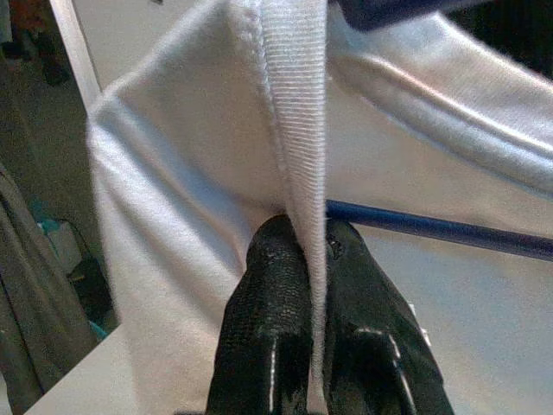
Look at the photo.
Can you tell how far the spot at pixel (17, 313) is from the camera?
about 96.9 centimetres

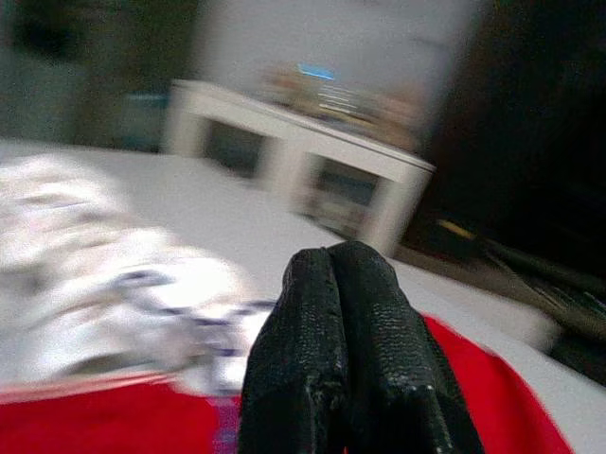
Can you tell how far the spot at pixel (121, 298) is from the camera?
about 28.7 centimetres

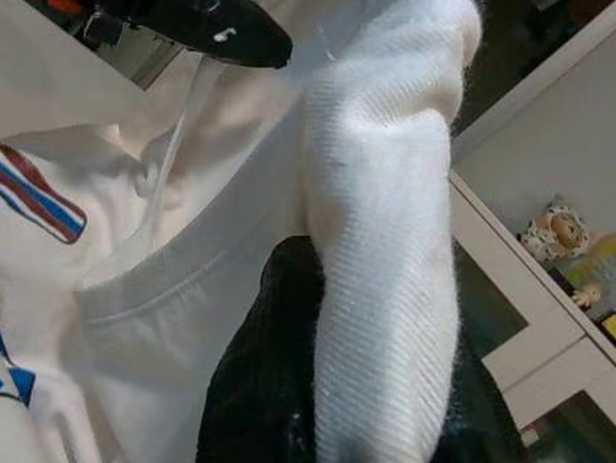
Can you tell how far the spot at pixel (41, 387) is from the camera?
about 19.2 centimetres

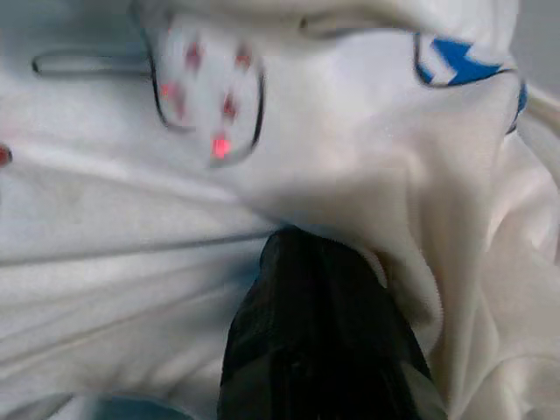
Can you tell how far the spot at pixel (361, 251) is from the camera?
about 7.5 centimetres

